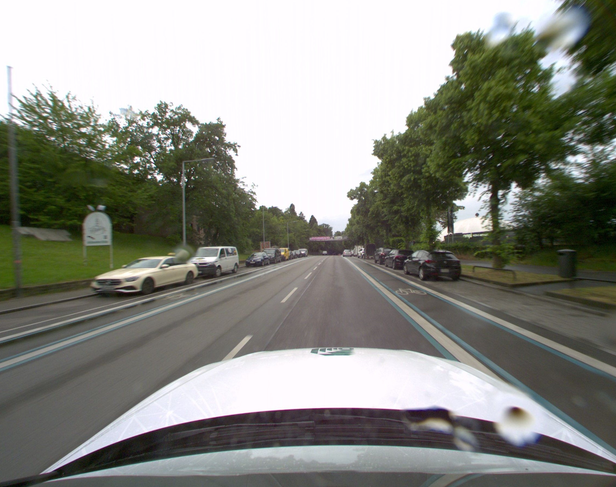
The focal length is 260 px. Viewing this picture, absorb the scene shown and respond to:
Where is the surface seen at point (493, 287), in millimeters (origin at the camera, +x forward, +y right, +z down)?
(9406, 7070, 1631)

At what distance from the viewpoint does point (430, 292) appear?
8559 mm

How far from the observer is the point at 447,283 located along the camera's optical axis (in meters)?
10.5

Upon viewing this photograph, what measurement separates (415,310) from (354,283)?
5108mm

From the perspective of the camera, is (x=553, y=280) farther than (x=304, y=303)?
Yes

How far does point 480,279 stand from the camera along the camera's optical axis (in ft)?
35.4

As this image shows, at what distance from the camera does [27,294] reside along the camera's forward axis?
34.4ft

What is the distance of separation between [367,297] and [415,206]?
13694 mm

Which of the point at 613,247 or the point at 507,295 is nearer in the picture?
the point at 507,295

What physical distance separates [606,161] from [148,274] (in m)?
21.2

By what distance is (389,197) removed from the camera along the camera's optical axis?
1062 inches

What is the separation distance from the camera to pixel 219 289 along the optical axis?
11025 mm

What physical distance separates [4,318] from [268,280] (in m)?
8.38

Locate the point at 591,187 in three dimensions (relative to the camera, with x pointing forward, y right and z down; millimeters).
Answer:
(12127, 14299, -2758)

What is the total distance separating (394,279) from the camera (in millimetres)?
12199

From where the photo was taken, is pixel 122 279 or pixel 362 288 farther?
pixel 122 279

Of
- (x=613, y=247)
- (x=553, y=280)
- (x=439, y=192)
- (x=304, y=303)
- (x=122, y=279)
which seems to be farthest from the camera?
(x=439, y=192)

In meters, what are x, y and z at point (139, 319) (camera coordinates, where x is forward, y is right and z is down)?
(6.58, -3.93, 1.78)

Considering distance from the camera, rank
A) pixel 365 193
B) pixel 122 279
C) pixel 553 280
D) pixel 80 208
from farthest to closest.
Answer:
1. pixel 365 193
2. pixel 80 208
3. pixel 122 279
4. pixel 553 280

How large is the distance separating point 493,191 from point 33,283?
19.2m

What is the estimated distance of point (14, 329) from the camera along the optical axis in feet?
20.9

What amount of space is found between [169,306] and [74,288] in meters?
7.08

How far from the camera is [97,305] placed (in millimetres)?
9056
